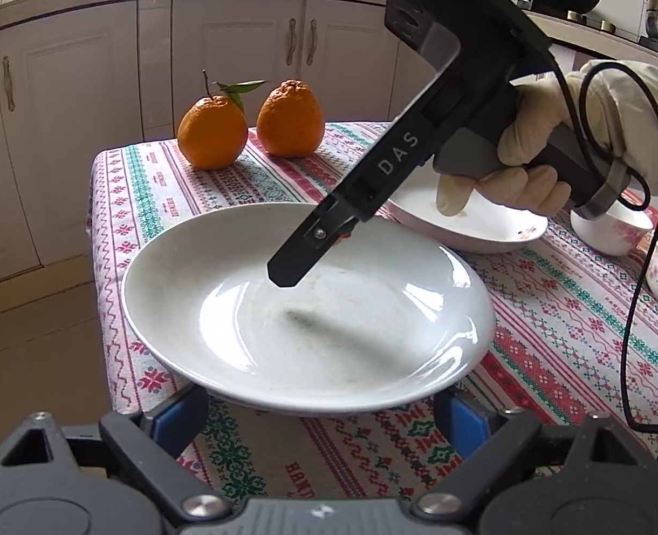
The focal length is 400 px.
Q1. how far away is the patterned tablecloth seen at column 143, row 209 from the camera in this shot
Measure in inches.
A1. About 13.1 inches from the camera.

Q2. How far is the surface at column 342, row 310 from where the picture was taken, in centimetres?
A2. About 20.3 centimetres.

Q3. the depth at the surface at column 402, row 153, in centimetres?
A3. Somewhere near 15.5 centimetres.

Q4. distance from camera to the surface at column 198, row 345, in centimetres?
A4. The camera is 16.7 centimetres from the surface at column 198, row 345.

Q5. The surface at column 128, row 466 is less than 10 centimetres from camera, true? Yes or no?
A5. Yes.

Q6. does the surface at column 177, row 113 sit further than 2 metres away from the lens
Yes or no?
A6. No.

